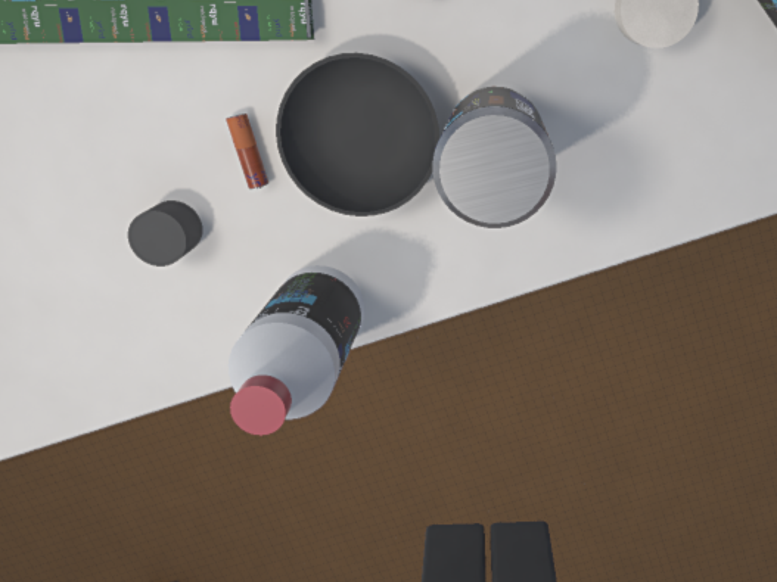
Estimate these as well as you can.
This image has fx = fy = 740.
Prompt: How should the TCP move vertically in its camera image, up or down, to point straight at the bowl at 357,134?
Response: Nudge it up.

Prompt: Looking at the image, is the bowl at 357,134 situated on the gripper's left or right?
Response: Easy: left.

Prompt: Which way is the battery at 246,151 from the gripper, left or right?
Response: Should be left.

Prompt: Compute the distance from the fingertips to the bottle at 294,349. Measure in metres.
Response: Close to 0.315 meters.

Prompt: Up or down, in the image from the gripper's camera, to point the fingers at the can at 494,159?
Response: Head up to aim at the can at 494,159.

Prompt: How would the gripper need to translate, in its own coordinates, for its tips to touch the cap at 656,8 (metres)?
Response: Should be 0.112 meters right, 0.094 meters up and 0.365 meters forward.

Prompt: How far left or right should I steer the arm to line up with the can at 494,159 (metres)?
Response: 0.010 meters right, approximately.

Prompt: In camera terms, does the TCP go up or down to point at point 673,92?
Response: Go up.

